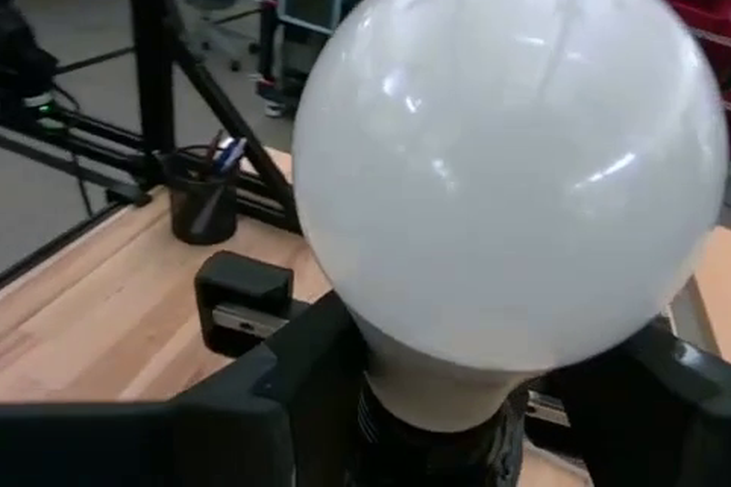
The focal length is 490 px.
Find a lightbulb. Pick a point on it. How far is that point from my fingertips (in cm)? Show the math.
Where the fingertips would meet: pixel (455, 299), depth ≈ 10.9 cm
Lightbulb: pixel (513, 128), depth ≈ 6.0 cm
Forward = object depth - fingertip depth = 6.0 - 10.9 = -4.9 cm
Right of the fingertips ≈ 0.2 cm
Down from the fingertips ≈ -2.9 cm
Distance = √(forward² + right² + down²) = √((-4.9)² + 0.2² + (-2.9)²) = 5.7 cm
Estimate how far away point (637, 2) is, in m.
0.066
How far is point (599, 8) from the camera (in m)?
0.065
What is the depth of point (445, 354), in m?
0.066
